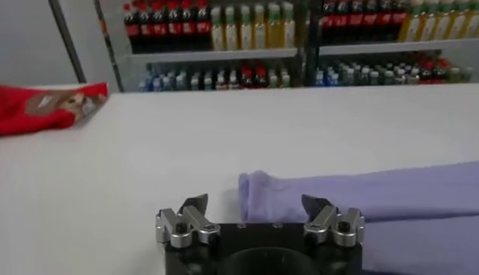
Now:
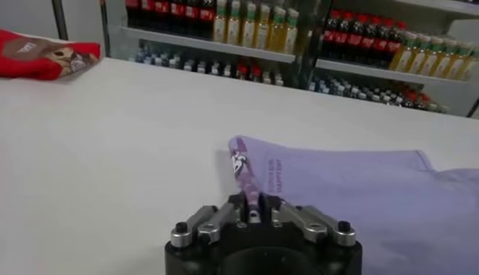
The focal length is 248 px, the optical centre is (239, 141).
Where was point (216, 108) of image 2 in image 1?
[217, 126]
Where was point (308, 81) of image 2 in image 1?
[315, 70]
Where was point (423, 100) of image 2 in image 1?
[442, 66]
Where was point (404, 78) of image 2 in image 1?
[416, 47]
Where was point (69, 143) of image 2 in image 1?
[88, 186]
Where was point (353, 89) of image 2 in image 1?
[363, 69]
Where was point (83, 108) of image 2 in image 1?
[97, 150]
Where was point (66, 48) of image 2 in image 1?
[77, 94]
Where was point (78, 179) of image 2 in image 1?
[99, 219]
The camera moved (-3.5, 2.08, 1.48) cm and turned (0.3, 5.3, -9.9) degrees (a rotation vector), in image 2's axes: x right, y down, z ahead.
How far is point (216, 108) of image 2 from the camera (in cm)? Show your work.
Match in image 1: (217, 126)
Lens distortion: small
With the camera's turn undone = (217, 126) rotated by (-0.3, -5.3, 9.9) degrees = (197, 122)
Shift in x = 197 - 216 = -19 px
Pixels from centre = 197 - 239 = -42 px
Depth = (focal length * move right - pixels from centre * move ahead) / shift = (248 * (-3.5) - (-42) * 1.48) / (-19) = (-868 - (-62.16)) / (-19) = -805.84 / (-19) = 42.4 cm
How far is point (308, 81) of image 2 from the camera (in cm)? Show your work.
Match in image 1: (315, 70)
Lens distortion: small
With the camera's turn undone = (315, 70) rotated by (-0.3, -5.3, 9.9) degrees = (301, 85)
Shift in x = 301 - 308 = -7 px, too small to triangulate
Depth ≈ 125.3 cm
